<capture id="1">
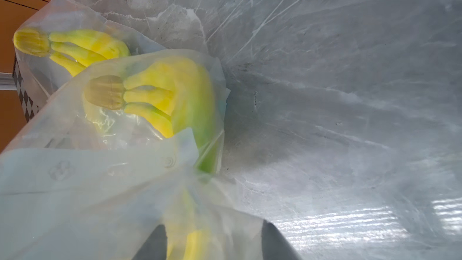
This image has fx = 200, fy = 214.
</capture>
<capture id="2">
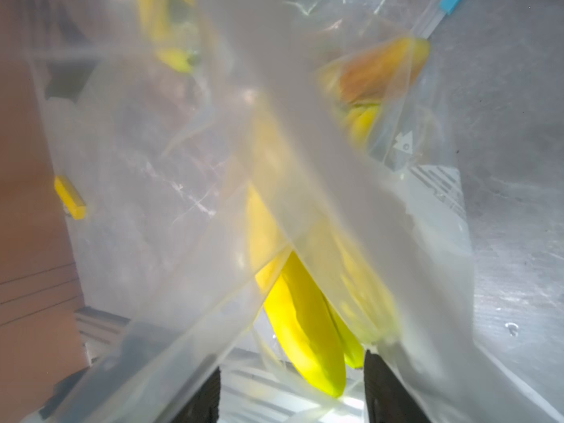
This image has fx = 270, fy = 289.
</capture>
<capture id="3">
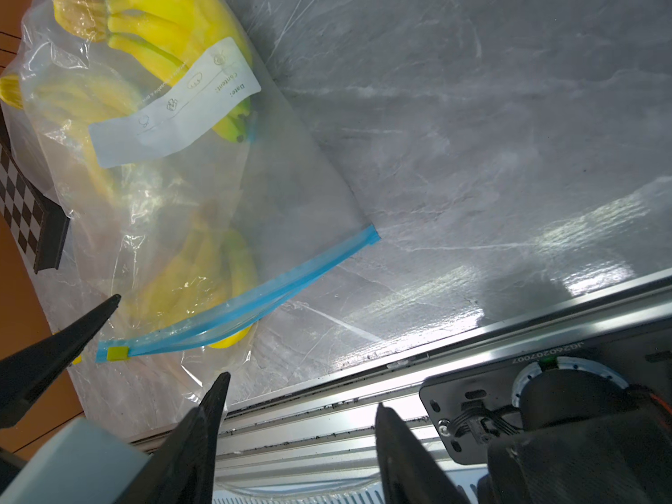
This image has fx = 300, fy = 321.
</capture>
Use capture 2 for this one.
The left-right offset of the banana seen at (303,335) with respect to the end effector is 0.5 cm right.
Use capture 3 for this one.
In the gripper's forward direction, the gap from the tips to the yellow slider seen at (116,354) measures 9.7 cm.
